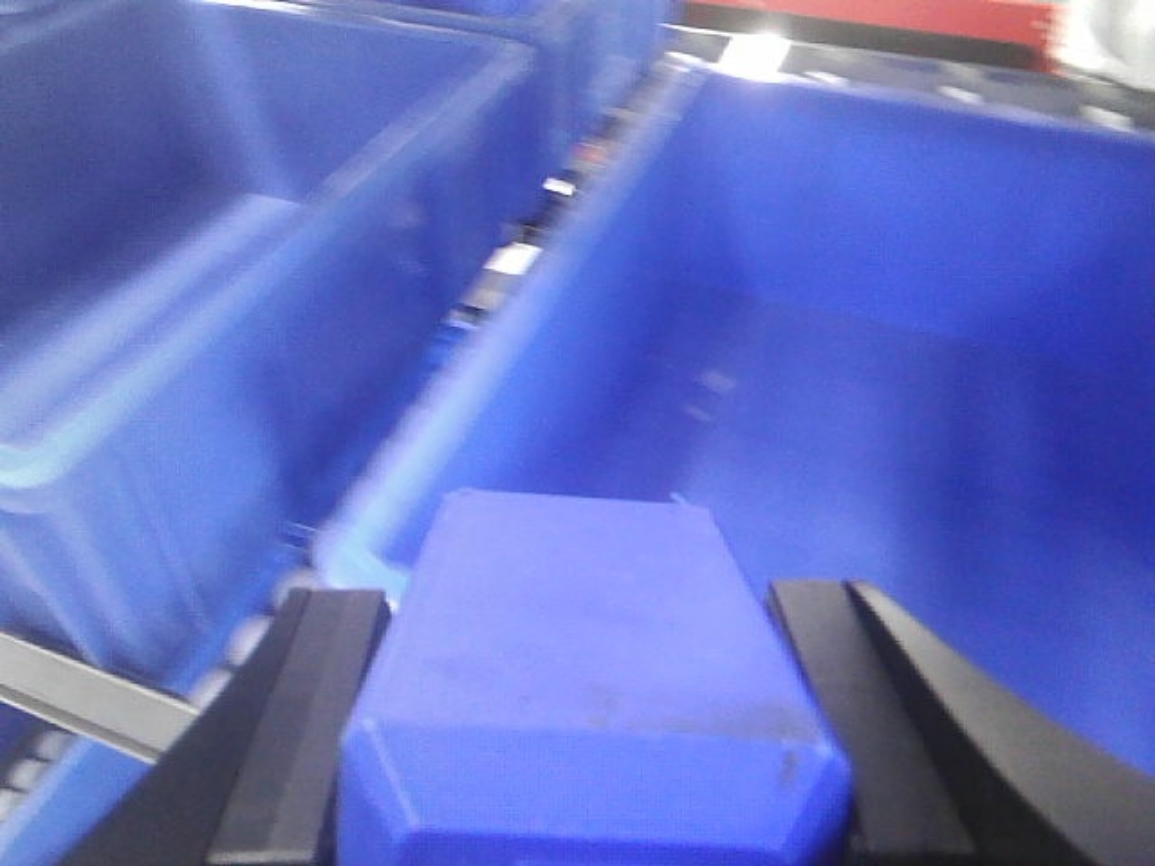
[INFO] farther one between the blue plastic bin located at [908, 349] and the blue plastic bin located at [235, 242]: The blue plastic bin located at [235, 242]
